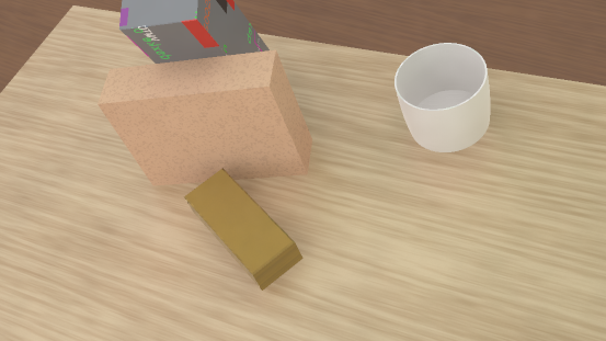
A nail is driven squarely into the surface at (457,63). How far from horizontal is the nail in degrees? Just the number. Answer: 1
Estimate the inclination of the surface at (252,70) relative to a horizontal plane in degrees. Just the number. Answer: 0
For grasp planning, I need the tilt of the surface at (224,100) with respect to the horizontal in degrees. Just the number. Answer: 90
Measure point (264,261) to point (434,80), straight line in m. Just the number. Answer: 0.175
